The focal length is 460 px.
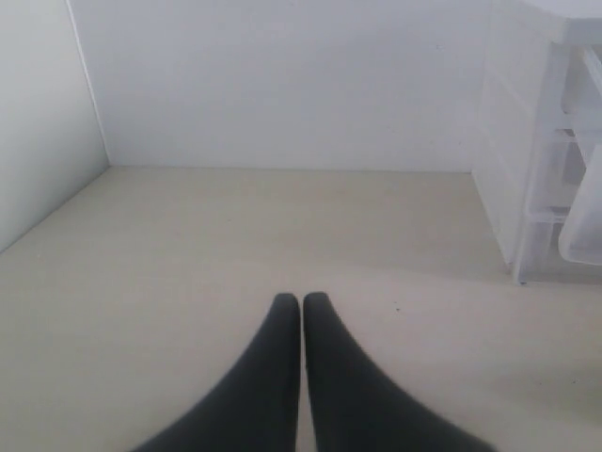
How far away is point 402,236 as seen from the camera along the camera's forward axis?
1.727 feet

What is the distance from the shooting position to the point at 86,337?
1.324ft

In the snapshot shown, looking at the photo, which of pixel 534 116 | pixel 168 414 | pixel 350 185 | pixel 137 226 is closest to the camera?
pixel 168 414

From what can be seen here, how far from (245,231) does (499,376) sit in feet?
1.01

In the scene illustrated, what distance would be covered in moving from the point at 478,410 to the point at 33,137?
0.58 m

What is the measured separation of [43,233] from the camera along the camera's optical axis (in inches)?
22.60

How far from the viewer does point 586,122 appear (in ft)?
1.16

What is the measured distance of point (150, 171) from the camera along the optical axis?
0.72m

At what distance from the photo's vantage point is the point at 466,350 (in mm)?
376

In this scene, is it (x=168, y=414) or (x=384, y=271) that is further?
(x=384, y=271)

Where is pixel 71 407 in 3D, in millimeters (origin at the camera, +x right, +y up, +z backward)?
(-165, -146, -339)

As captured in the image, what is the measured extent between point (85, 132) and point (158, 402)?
0.48 m

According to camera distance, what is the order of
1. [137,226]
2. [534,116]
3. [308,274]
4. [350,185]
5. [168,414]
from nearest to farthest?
[168,414]
[534,116]
[308,274]
[137,226]
[350,185]

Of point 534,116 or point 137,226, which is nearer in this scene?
point 534,116

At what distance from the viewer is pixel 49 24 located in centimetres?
60.4

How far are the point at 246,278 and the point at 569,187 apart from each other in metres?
0.30

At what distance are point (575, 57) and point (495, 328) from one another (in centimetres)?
22.2

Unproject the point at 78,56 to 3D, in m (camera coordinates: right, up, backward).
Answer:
(-0.313, 0.210, -0.664)

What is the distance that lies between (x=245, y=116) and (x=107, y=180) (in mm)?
232

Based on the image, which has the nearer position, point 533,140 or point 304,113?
point 533,140

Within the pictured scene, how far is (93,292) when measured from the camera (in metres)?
0.46

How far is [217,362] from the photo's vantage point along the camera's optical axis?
371 millimetres

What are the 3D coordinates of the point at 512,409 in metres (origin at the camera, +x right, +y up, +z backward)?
(0.148, -0.142, -0.325)
